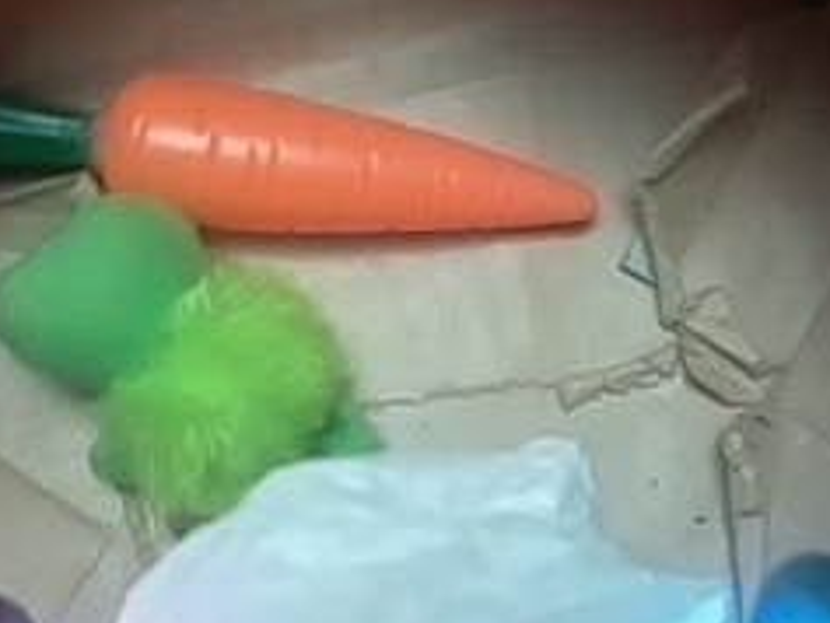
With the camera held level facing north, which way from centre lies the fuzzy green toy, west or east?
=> west
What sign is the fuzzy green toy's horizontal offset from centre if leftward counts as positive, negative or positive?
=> positive
